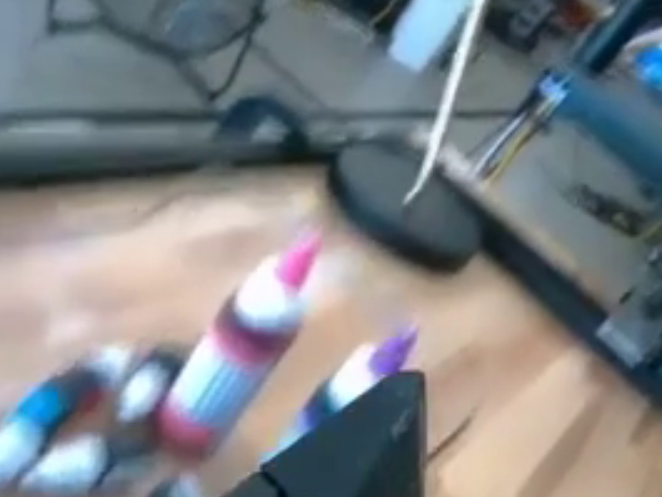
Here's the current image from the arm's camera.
Is pixel x=281, y=305 nearer the camera than pixel x=81, y=61 is? Write 1 for yes and 0 for no. 1
